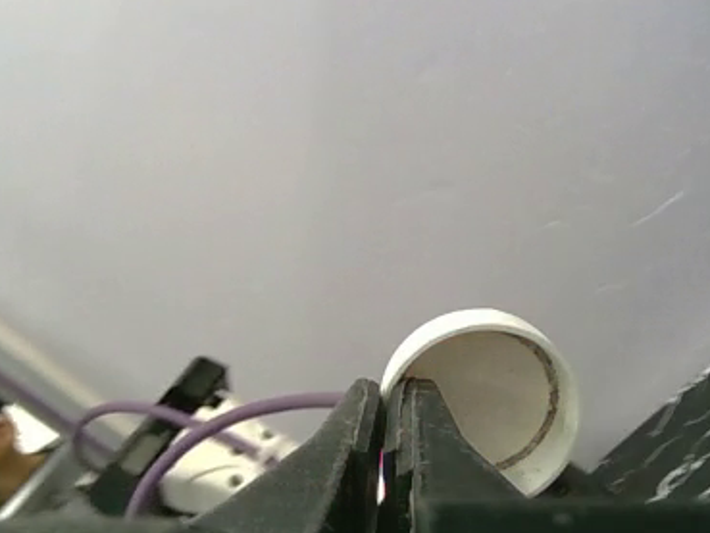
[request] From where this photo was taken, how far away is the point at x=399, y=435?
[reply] around 12.5 centimetres
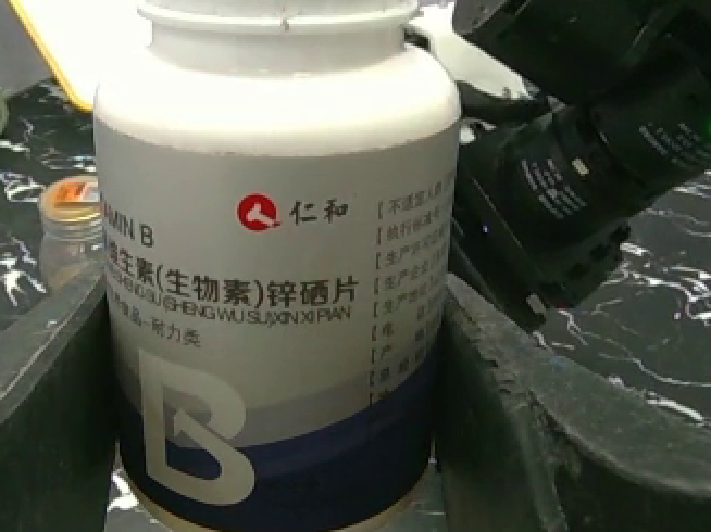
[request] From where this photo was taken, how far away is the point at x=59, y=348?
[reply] around 10.5 centimetres
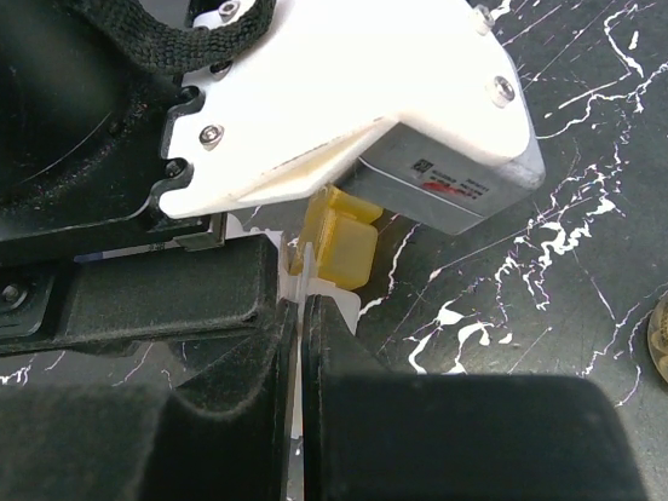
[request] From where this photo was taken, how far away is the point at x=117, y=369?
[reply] around 22.7 centimetres
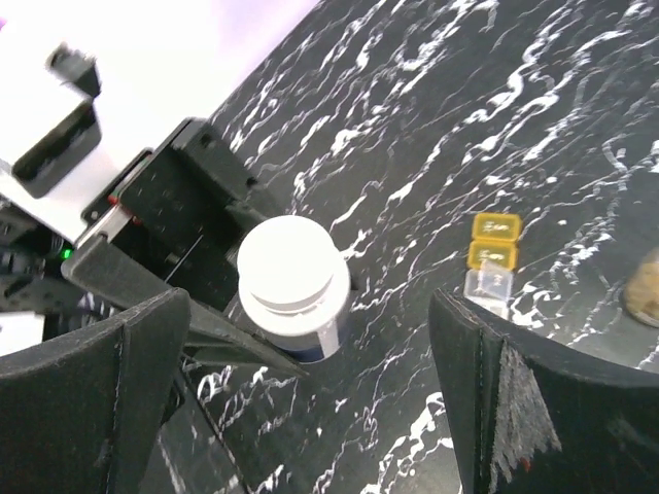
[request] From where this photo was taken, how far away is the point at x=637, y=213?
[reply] around 36.2 centimetres
